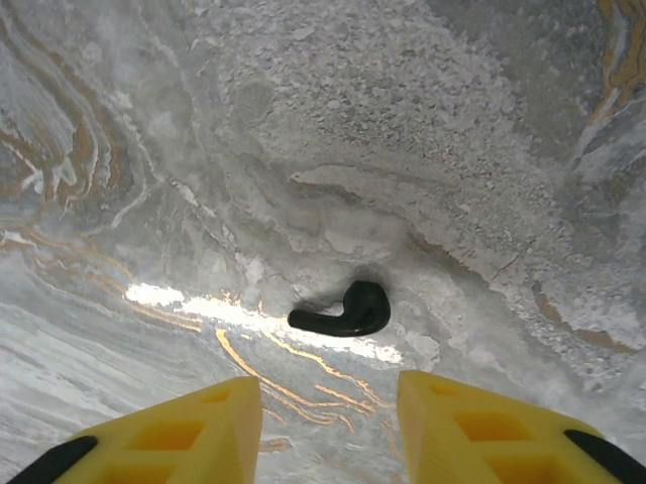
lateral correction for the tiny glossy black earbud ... Right
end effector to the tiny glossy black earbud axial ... 0.033m
